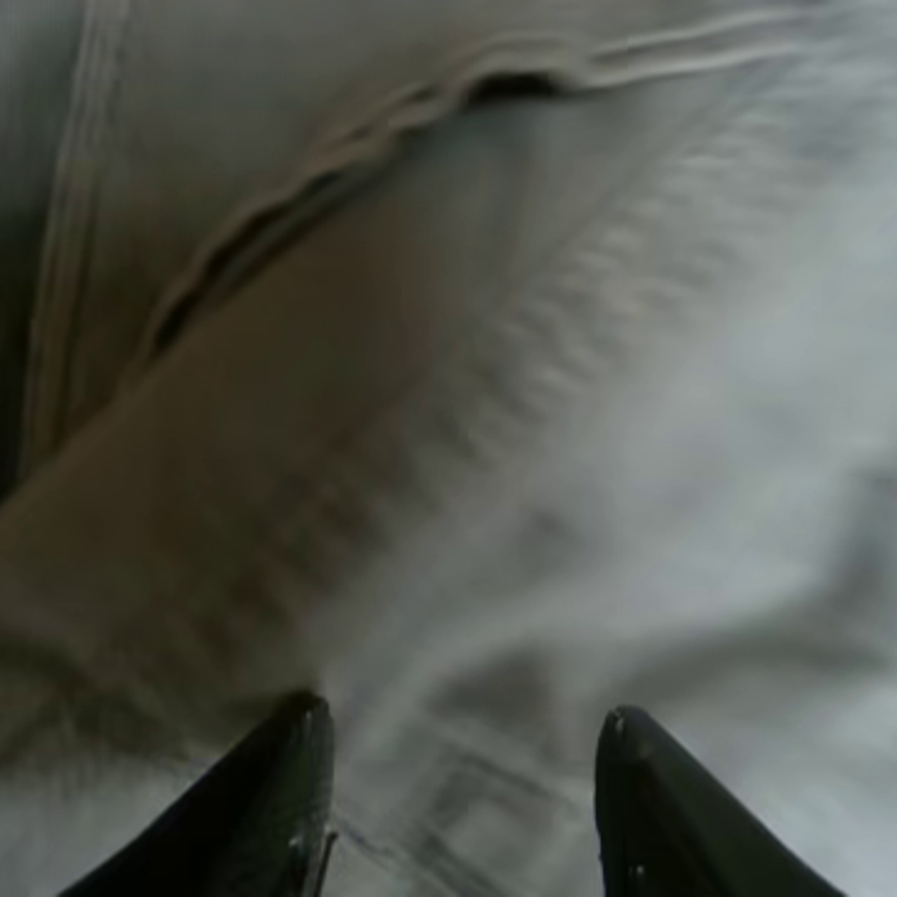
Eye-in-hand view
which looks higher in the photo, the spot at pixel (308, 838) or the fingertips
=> the fingertips
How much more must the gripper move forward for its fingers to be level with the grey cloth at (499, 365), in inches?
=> 2.5 inches
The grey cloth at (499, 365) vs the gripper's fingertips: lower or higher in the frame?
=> higher
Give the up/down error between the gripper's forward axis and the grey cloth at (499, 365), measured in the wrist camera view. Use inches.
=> 0.9 inches up
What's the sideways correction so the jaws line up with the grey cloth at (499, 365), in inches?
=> 0.2 inches right
